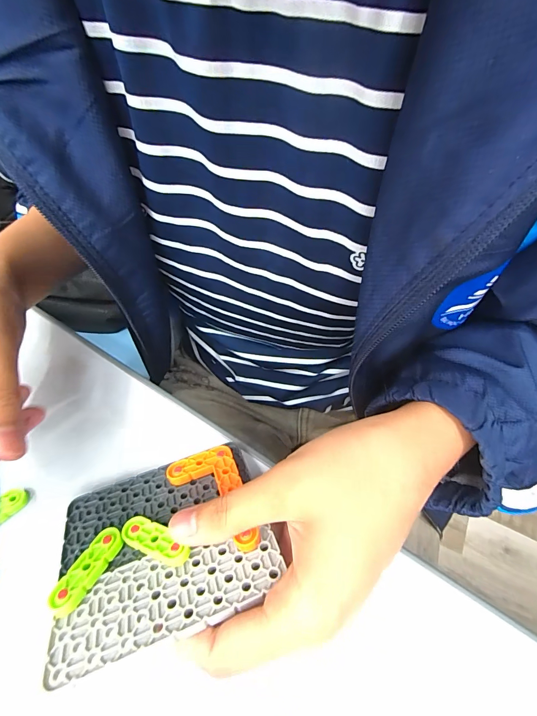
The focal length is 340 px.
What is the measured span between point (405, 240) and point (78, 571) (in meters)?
0.197

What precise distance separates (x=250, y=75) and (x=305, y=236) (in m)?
0.069

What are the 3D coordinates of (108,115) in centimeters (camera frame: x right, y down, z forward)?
(-7.6, -11.5, 16.1)

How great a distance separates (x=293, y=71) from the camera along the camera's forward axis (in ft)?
0.416

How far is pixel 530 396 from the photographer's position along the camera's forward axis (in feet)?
0.617

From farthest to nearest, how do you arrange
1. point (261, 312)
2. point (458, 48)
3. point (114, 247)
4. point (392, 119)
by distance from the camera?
point (261, 312) > point (114, 247) > point (392, 119) > point (458, 48)

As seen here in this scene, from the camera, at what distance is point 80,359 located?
0.262 m

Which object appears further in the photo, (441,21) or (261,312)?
(261,312)

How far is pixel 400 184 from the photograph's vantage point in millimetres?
116

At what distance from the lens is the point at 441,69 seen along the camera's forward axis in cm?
9.8

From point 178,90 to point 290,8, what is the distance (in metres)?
0.054

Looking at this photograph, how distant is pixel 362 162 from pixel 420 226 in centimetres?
4.4

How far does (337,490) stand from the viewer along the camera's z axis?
0.444 ft

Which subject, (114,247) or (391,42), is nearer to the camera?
(391,42)

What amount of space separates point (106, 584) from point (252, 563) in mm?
69

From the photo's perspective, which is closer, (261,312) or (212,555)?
(212,555)

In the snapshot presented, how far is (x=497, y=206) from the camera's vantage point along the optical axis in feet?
0.332

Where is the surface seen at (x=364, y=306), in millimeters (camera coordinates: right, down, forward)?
(41, -22, 145)

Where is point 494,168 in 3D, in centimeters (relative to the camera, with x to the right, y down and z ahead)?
(6.5, -5.4, 9.7)

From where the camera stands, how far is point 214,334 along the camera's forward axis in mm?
320

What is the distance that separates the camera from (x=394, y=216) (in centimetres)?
11.9

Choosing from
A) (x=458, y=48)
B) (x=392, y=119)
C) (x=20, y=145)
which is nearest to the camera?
(x=458, y=48)

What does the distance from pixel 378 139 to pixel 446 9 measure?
37 millimetres
